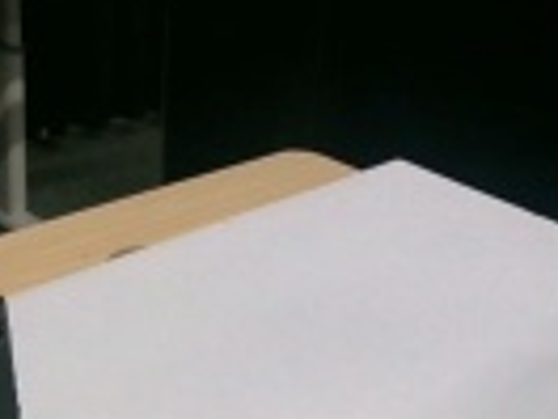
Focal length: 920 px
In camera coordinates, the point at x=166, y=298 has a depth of 51.3 cm.
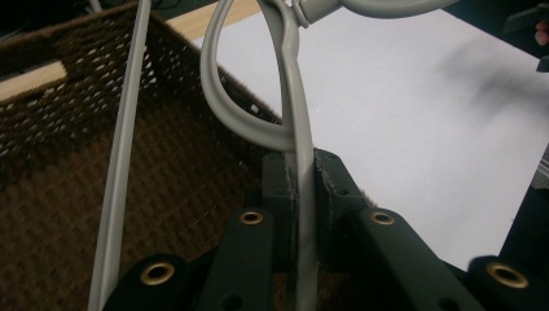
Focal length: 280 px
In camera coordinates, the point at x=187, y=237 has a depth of 28.2 cm.
